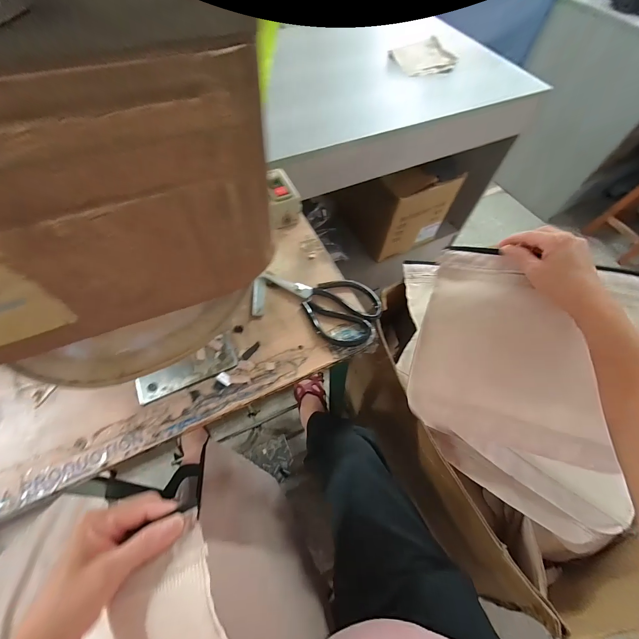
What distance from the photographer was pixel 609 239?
1.421m

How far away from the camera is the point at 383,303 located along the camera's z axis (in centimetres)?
63.8

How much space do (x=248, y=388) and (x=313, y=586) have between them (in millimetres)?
398

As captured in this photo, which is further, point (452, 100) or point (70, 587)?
point (452, 100)

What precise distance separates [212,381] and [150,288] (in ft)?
0.728

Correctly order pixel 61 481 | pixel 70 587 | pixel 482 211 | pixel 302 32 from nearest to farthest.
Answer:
1. pixel 70 587
2. pixel 61 481
3. pixel 302 32
4. pixel 482 211

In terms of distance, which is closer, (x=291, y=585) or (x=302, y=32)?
(x=291, y=585)

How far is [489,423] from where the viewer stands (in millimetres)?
425

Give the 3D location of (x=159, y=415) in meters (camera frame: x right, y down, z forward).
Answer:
(-0.189, 0.113, 0.350)

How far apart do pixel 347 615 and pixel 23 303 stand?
21.32 inches

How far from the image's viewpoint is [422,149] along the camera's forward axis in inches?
31.74

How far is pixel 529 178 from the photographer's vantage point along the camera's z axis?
143.6 cm

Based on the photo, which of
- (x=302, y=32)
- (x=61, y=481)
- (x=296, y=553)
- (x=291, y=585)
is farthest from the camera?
(x=302, y=32)

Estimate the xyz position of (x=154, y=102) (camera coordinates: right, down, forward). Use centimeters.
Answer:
(-5.9, -7.8, 10.7)

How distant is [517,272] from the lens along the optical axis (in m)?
0.393

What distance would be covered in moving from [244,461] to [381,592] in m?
0.318

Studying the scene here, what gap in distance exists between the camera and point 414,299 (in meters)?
0.638

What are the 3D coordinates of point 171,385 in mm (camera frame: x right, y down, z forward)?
(-182, 82, 366)

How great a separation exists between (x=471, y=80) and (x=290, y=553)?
1.174m

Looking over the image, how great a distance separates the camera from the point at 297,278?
1.494 ft

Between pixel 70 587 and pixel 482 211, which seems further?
pixel 482 211

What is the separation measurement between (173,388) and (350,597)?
0.389 meters

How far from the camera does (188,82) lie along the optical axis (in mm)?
107
